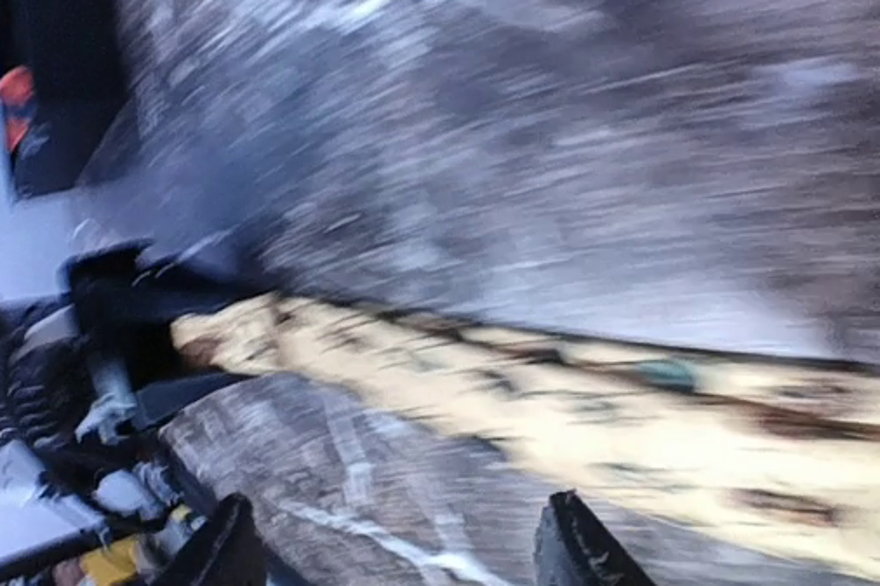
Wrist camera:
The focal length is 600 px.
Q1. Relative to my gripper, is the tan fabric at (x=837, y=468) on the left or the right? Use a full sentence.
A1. To bring the tool in line with the tan fabric, nudge it right.

